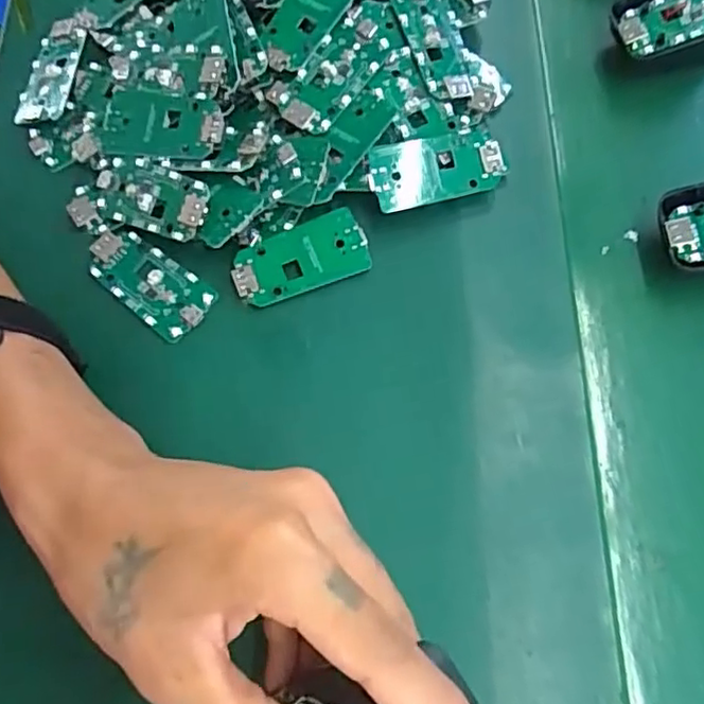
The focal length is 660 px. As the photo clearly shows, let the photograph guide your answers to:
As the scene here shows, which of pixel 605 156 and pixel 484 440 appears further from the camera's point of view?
pixel 605 156

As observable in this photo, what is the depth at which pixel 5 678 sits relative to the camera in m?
0.253

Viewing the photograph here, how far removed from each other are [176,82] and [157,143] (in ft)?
0.108

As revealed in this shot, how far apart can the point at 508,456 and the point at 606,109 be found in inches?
7.93

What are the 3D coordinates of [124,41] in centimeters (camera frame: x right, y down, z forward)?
(-12.0, -16.4, 35.1)

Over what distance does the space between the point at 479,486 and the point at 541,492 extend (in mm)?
25

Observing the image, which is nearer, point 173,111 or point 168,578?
point 168,578

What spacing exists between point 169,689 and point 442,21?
317 mm

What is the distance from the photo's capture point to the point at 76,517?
0.660 ft

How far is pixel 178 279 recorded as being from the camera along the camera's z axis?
30.9 centimetres

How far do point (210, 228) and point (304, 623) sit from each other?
0.609 ft

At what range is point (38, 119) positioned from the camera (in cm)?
33.8

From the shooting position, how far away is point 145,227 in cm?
31.0

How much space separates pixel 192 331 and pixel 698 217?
240 millimetres

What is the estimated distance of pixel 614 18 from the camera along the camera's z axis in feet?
1.147

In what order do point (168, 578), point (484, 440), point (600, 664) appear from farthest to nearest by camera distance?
1. point (484, 440)
2. point (600, 664)
3. point (168, 578)

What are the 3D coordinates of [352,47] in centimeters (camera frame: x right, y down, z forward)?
(0.0, -14.7, 31.9)

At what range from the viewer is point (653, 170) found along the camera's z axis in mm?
343

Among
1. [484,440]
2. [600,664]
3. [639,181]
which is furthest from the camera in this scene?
[639,181]

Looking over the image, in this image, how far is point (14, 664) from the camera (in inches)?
10.00

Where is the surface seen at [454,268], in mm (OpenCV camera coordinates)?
(49, -40, 316)

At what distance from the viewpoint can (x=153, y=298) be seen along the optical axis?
12.14 inches

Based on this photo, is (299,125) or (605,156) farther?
(605,156)
